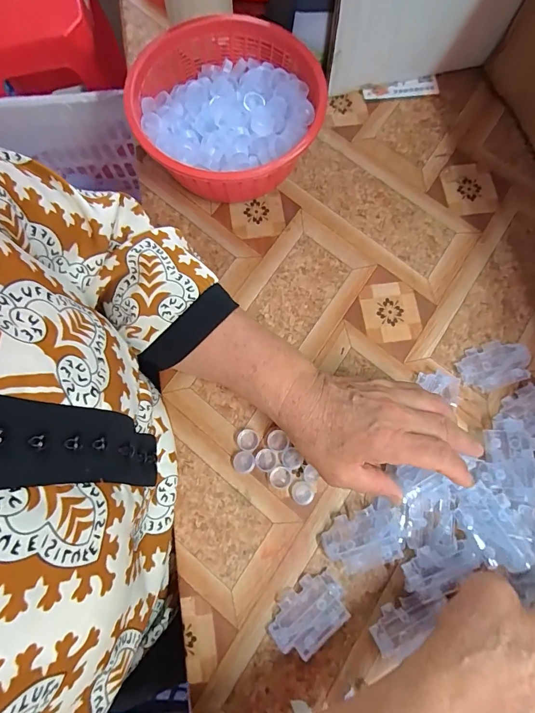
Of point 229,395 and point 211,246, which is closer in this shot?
point 229,395

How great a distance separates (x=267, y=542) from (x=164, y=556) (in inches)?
3.56

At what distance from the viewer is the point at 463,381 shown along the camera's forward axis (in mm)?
368

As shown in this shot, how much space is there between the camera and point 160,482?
315mm

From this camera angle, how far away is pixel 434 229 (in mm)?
408

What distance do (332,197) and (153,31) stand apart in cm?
30.6

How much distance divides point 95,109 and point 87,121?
43 millimetres

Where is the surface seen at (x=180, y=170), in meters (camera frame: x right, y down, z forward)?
(-0.077, -0.167, 0.338)

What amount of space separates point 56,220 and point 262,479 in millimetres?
271

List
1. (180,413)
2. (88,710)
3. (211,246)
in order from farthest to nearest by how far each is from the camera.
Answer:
(211,246) > (180,413) > (88,710)

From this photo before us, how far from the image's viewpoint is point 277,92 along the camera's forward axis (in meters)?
0.37

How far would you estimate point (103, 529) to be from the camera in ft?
0.71

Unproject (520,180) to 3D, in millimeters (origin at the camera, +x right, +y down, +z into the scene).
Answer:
(282, -195, 421)

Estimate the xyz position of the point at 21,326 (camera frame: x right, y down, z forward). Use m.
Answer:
(-0.136, -0.016, 0.210)

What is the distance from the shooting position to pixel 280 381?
0.30 m

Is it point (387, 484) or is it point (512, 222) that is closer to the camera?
point (387, 484)

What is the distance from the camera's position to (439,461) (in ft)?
0.91

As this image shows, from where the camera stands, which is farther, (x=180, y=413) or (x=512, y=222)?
(x=512, y=222)

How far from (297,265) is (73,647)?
34.5cm

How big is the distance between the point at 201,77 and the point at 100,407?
363 mm

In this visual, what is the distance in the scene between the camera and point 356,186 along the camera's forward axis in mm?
421

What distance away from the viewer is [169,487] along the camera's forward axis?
31.7 cm

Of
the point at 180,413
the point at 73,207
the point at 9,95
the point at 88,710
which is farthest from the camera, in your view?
the point at 9,95
